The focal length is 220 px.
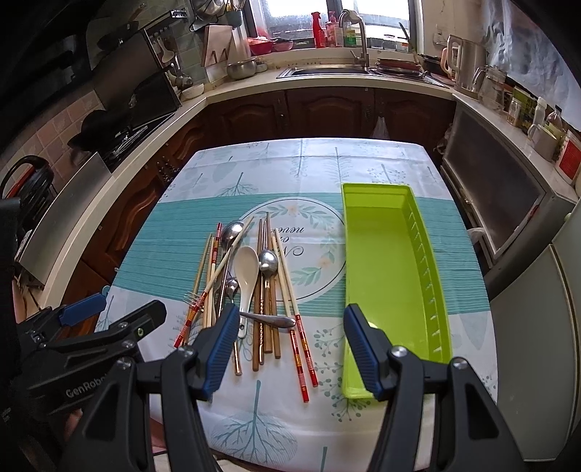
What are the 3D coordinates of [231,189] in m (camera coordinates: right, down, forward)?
(-0.129, -0.130, 0.451)

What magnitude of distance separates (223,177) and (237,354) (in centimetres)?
39.7

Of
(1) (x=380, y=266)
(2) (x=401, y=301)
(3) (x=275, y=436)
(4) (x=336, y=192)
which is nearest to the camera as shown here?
(3) (x=275, y=436)

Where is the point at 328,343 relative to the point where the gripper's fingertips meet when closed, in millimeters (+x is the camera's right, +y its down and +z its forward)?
(43, 75, 117)

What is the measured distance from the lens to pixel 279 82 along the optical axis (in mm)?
702

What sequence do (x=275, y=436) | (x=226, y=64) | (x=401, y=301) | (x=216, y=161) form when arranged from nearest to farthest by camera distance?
(x=275, y=436) < (x=401, y=301) < (x=216, y=161) < (x=226, y=64)

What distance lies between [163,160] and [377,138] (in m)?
0.86

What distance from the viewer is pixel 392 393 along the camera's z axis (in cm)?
6.3

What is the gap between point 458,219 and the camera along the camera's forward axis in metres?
0.33

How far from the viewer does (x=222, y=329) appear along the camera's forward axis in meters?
0.10

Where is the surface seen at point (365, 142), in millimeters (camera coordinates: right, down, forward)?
(191, -279, 507)

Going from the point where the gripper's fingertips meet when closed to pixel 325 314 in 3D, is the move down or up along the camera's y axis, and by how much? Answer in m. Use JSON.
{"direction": "down", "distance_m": 0.044}

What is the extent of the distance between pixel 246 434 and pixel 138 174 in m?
0.66

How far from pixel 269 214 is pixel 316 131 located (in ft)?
2.25

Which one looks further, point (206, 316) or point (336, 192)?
point (336, 192)

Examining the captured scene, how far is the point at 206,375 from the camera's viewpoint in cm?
7.1

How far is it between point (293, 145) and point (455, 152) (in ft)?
2.41

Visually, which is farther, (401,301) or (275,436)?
(401,301)

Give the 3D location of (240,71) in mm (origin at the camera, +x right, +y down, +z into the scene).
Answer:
(-267, -944, 871)

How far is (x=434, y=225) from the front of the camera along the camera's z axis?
1.074 feet

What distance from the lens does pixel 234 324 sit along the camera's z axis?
113mm

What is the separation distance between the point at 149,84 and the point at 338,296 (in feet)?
3.42

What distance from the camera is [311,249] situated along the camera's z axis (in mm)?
331

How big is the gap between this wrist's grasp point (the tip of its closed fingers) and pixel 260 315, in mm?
153

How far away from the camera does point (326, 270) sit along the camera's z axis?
307mm

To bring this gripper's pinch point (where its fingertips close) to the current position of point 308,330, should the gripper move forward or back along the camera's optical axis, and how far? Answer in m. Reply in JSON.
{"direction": "forward", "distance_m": 0.131}

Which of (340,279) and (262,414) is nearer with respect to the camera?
(262,414)
